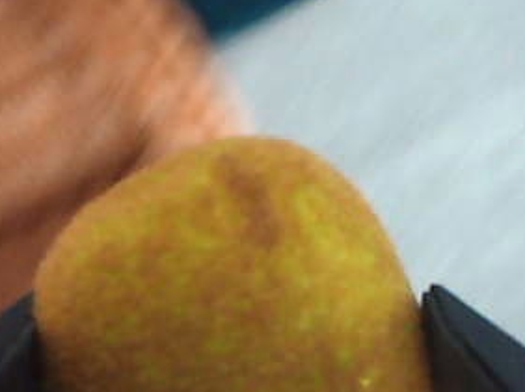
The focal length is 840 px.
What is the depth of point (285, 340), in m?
0.104
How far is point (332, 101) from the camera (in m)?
0.362
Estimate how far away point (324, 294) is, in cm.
10.7
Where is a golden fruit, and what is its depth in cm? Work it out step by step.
Location: (235, 361)
Edge pixels: (48, 379), (421, 334)
Size in pixels = √((421 - 48)² + (379 - 334)²) = 376 px
Actual size ≈ 4.9 cm
Distance = focal length · actual size / size in pixels = 840 · 4.9 / 376 = 10.9 cm
